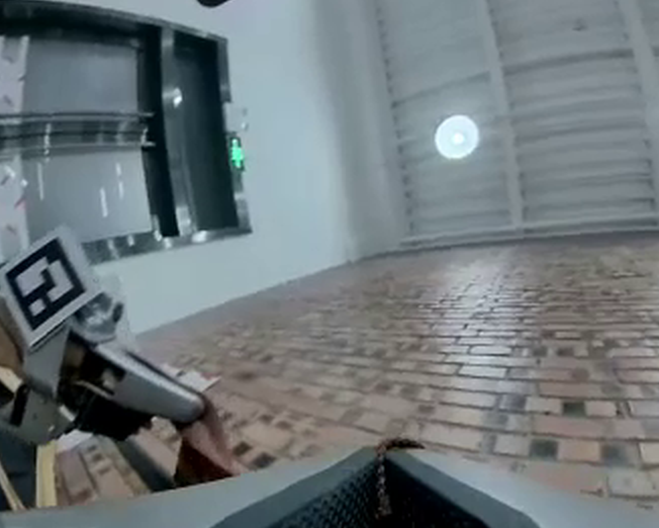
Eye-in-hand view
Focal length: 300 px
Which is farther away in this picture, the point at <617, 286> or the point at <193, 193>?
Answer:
the point at <193, 193>
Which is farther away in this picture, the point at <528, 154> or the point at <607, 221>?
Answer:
the point at <528, 154>
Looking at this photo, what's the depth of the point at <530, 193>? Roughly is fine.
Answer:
about 3.4 metres
